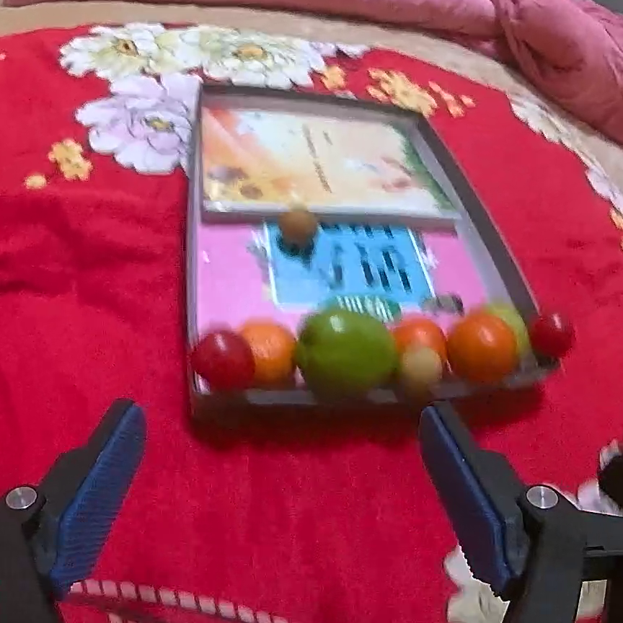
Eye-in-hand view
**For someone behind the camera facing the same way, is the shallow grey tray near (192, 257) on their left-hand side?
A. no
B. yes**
B.

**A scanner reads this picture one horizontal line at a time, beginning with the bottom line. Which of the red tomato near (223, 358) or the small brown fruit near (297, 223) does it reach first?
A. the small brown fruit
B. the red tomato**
B.

